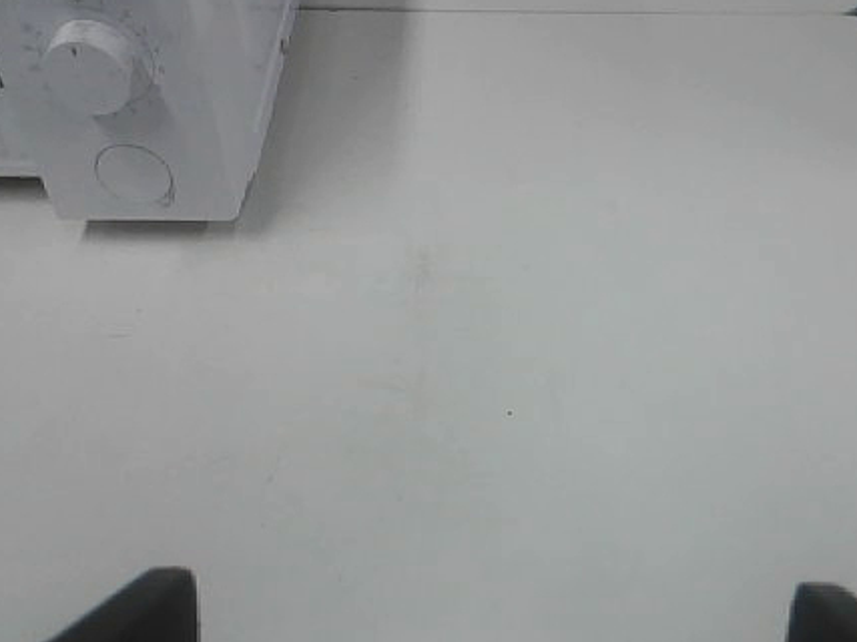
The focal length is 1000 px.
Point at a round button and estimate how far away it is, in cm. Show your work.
Pixel: (133, 171)
Edge pixels: (97, 174), (171, 174)
Apparent size = 171 - 97 = 74 px
Real size ~ 3.5 cm
Depth = focal length * real size / apparent size = 1000 * 3.5 / 74 = 47.3 cm
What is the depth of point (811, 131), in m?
0.59
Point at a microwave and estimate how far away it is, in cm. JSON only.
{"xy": [103, 69], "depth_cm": 42.6}
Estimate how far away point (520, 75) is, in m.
0.62
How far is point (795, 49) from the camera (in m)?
0.65
